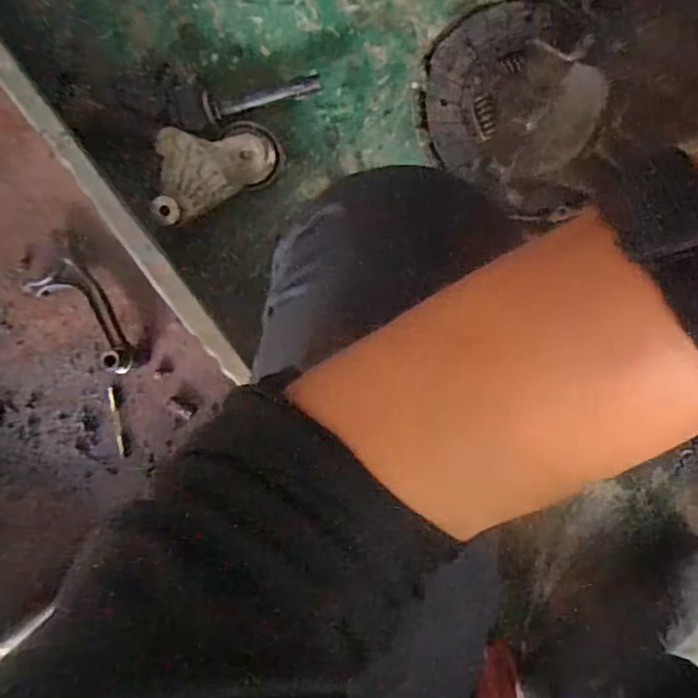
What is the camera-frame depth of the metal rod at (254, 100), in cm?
62.4
